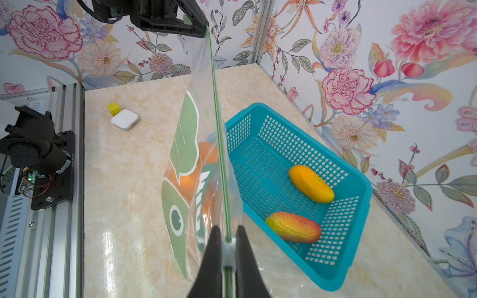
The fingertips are 31.9 centimeters off the table.
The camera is 42.4 centimeters above the table.
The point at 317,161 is 6.8 centimeters above the table.
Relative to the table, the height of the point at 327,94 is 10.3 centimeters.
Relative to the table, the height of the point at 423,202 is 7.1 centimeters.
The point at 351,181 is 8.3 centimeters above the table.
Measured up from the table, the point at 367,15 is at 30.8 centimeters.
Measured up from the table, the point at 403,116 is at 18.8 centimeters.
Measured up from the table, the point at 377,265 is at 0.0 centimeters.
